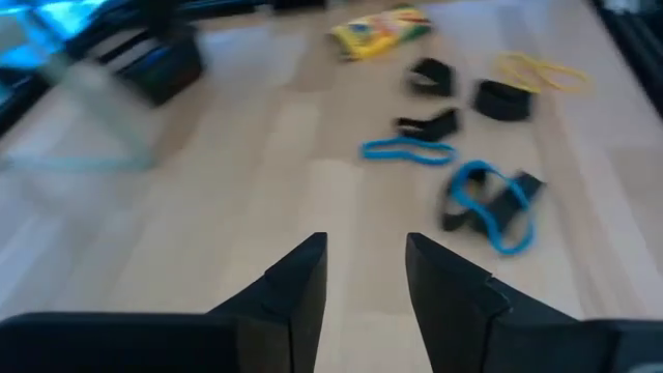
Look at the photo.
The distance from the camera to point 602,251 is 8.3 inches.
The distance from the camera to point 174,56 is 15.5 inches.
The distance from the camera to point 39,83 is 18.8 inches.
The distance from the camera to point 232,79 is 16.2 inches.
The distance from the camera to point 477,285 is 2.8 inches.
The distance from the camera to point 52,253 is 11.7 inches.
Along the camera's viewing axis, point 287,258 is 3.3 inches out.
